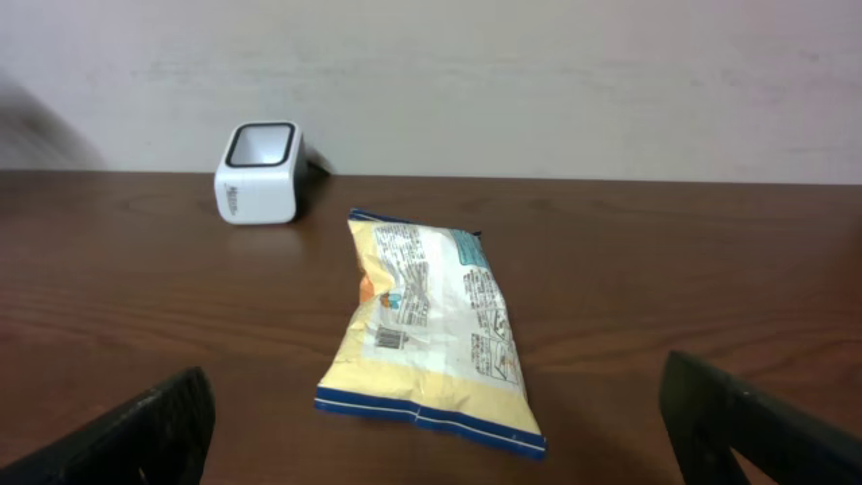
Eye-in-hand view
Lateral shift needed to align the end effector with the barcode @ x=391, y=337? Use a full sentence. Answer: Measured left/right from the fingertips, the barcode @ x=391, y=337 sits 0.023 meters left.
How much more must the gripper move forward for its fingers to be level with the bag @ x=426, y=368? Use a full sentence. Answer: In the pointing direction, the distance still to close between the jaws and the bag is 0.123 meters.
